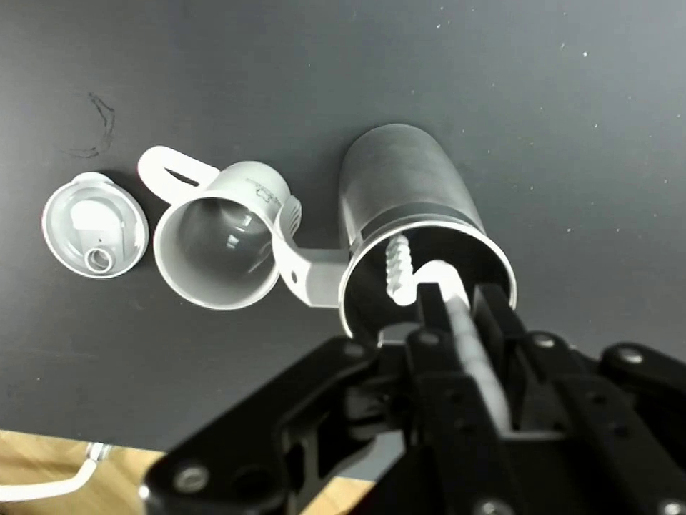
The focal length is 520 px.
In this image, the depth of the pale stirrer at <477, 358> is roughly 14.0 cm.
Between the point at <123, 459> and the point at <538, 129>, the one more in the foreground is the point at <538, 129>.
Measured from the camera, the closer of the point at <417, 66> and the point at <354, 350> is the point at <354, 350>.
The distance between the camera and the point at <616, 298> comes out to 50.2 cm.
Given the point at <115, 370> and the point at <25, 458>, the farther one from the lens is the point at <25, 458>.
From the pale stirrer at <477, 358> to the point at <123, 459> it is 163.0 cm.
